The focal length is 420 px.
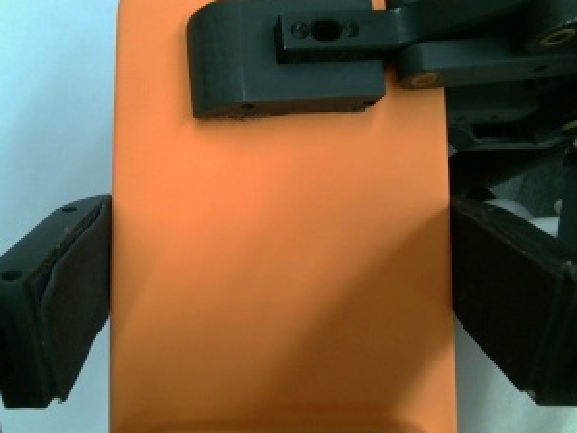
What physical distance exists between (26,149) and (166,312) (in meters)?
0.15

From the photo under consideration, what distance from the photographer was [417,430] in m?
0.09

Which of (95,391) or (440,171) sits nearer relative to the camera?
(440,171)

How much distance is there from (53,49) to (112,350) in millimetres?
175

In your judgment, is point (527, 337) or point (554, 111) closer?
point (527, 337)

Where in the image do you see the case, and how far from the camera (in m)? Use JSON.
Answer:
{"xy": [276, 269], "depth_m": 0.085}

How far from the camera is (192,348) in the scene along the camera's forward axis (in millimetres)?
81

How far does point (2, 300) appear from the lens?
59 millimetres

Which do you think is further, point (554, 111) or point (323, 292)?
point (554, 111)

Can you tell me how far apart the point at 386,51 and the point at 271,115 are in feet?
0.08

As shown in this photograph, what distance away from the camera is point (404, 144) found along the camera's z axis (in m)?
0.09

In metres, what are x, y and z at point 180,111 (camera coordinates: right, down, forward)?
(-0.023, -0.022, 0.085)

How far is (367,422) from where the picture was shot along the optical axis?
0.278 ft

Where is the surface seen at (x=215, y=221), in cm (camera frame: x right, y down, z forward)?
(-1.5, 0.1, 8.4)

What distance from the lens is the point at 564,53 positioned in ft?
0.27

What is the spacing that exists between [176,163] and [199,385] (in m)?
0.04

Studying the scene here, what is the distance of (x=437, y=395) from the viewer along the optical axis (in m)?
0.09

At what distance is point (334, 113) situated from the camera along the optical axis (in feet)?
0.29
